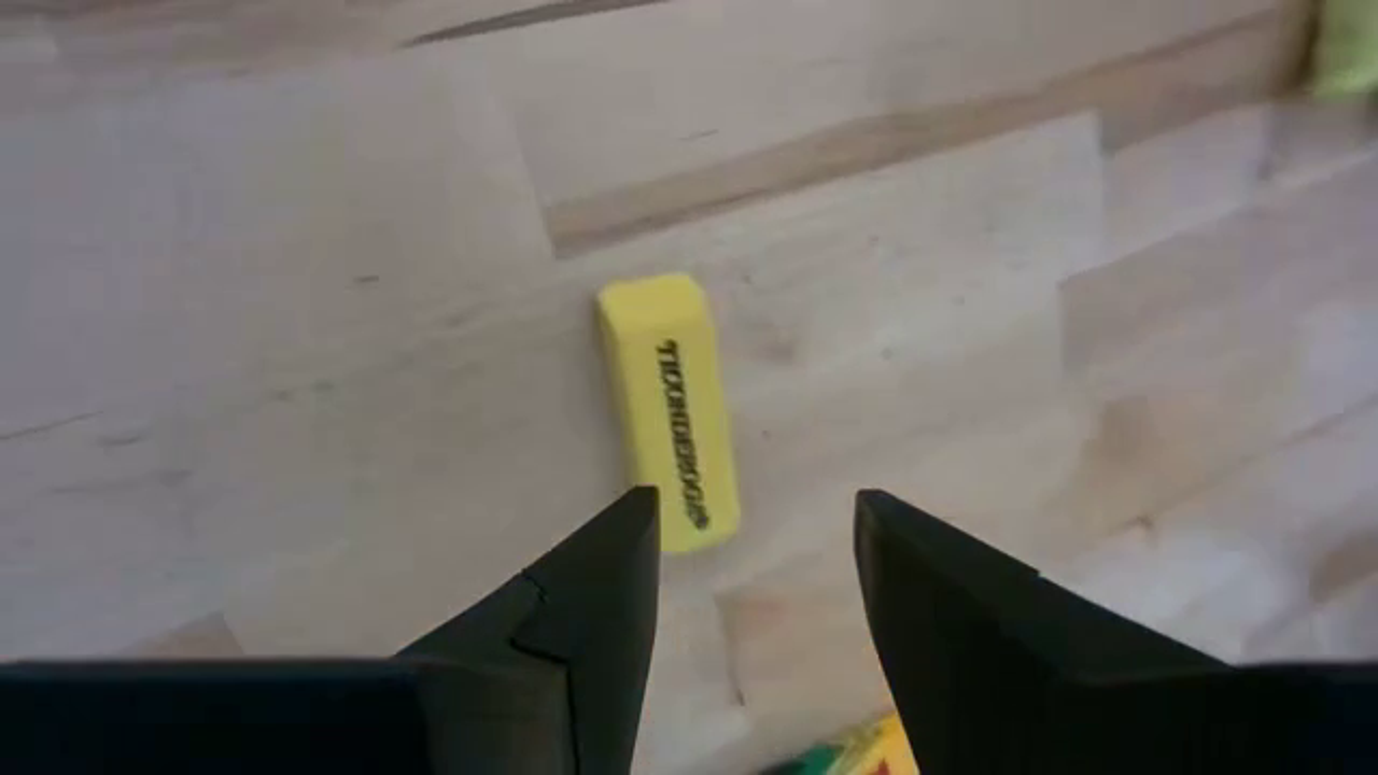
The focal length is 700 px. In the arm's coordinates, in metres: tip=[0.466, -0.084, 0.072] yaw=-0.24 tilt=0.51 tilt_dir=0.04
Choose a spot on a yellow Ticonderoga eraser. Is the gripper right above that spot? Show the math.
Yellow Ticonderoga eraser: at (657, 323)
Where the gripper would land: (633, 441)
Offset right in the image ≈ 0.004 m
Offset up in the image ≈ 0.026 m
Image right, in the arm's axes = (cos(yaw), sin(yaw)) = (cos(-0.24), sin(-0.24)) = (0.971, -0.238)
Image up, in the arm's axes = (-sin(yaw), cos(yaw)) = (0.238, 0.971)
Move = offset right × image right + offset up × image up = 0.004 × (0.971, -0.238) + 0.026 × (0.238, 0.971) = (0.010, 0.024) m
Target = tip + move = (0.466, -0.084) + (0.010, 0.024) = (0.476, -0.060) m
Length of the move = √(0.010² + 0.024²) = 0.026 m
Lined up (within 0.02 m)? 0.026 ≥ 0.02, so no
